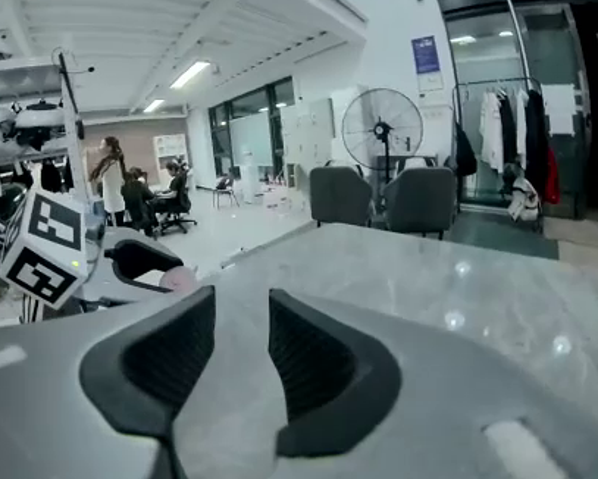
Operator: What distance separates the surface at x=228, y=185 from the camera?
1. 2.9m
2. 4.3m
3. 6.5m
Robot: 2.
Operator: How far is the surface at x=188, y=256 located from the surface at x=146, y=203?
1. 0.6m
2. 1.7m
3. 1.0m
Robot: 3.
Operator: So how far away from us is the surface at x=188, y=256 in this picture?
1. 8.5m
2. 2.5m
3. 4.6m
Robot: 2.
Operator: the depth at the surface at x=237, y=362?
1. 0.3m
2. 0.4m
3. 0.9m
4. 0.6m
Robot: 1.
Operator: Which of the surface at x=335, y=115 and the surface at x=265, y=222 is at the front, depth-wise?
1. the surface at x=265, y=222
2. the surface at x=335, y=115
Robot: 2.
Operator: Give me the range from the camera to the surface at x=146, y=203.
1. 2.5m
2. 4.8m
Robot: 1.
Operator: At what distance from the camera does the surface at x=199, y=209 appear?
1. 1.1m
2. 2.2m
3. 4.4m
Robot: 3.
